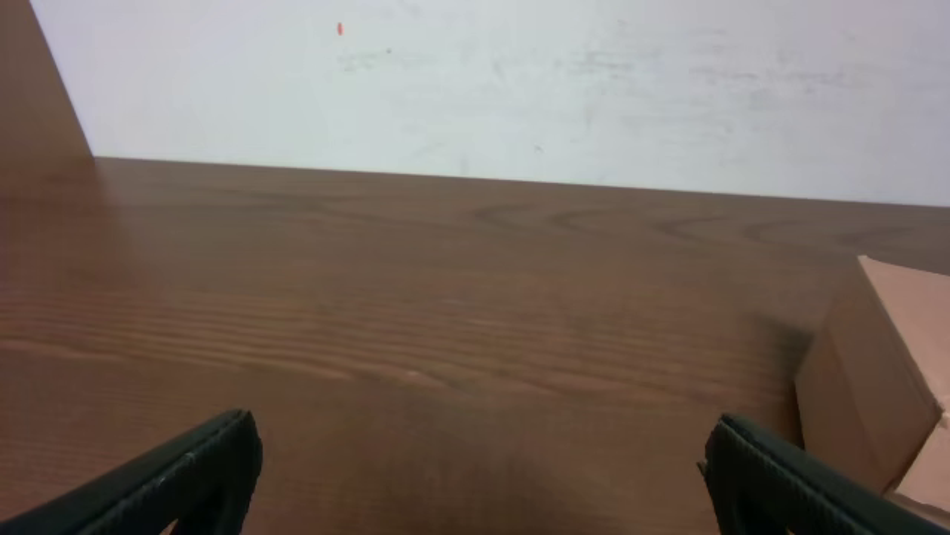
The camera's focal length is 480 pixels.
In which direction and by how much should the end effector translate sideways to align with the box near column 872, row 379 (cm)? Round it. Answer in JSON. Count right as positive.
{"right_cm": 18}
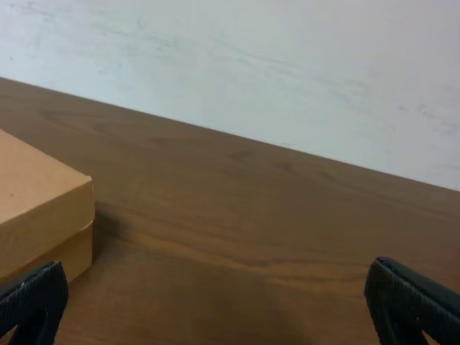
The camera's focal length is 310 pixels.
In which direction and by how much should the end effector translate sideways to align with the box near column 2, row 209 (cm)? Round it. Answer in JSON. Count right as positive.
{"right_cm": -13}
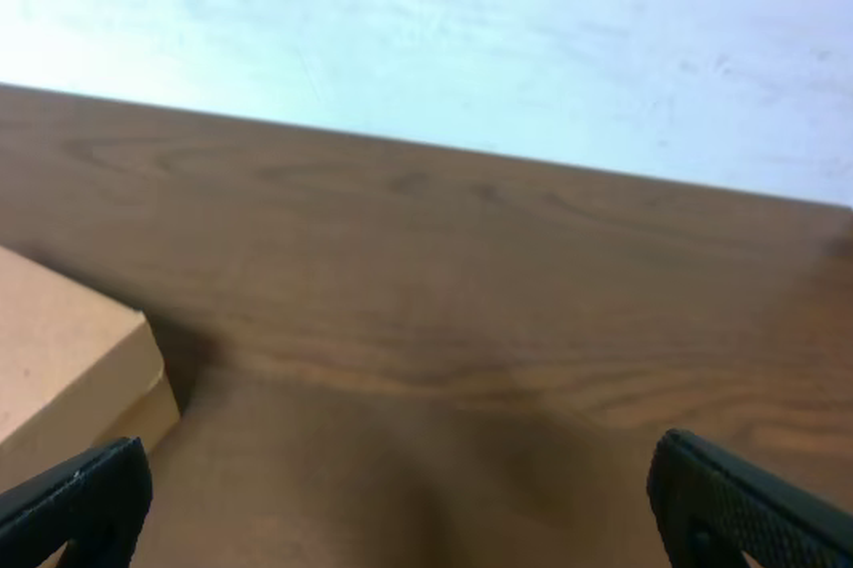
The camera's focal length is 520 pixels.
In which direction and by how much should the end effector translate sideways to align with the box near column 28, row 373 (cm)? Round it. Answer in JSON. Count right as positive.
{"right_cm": -16}
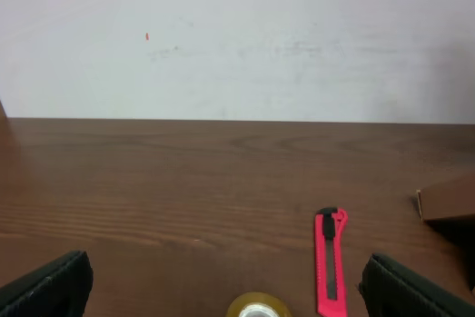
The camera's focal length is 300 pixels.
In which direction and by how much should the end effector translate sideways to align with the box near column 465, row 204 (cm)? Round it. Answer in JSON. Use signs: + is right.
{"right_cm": 23}
